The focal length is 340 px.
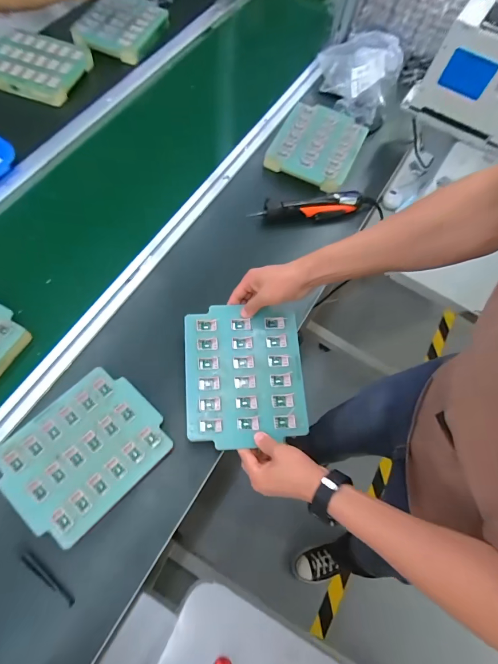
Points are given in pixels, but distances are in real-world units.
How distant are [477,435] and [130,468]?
0.43 meters

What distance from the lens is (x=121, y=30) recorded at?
35.69 inches

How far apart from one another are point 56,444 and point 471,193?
60.3cm

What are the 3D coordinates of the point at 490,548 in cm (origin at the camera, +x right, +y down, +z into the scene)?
(21.8, 20.2, 30.5)

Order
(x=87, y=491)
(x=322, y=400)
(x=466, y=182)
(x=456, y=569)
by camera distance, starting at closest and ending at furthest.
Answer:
(x=456, y=569) < (x=466, y=182) < (x=87, y=491) < (x=322, y=400)

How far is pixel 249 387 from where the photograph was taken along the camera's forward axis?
50.7 cm

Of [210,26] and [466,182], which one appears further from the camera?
[210,26]

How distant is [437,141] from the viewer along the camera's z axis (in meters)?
0.93

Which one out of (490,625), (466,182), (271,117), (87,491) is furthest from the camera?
(271,117)

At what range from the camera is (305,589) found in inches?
40.00

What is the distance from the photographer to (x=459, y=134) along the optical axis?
30.92 inches

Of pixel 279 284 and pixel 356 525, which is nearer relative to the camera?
pixel 356 525

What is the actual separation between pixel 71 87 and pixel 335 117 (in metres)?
0.62

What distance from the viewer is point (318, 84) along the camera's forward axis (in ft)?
3.12

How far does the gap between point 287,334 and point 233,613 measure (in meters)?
0.42

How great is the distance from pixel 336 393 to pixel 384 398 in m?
0.72

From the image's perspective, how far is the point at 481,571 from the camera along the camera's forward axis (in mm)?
286

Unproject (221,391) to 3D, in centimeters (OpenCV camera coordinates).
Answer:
(-4.5, 9.7, 49.9)

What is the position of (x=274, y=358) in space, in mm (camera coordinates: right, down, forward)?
(36, 49, 531)

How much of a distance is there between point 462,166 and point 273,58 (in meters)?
0.77

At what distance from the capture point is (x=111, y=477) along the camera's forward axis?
453 millimetres

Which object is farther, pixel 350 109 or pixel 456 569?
pixel 350 109

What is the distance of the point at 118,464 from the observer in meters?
0.46
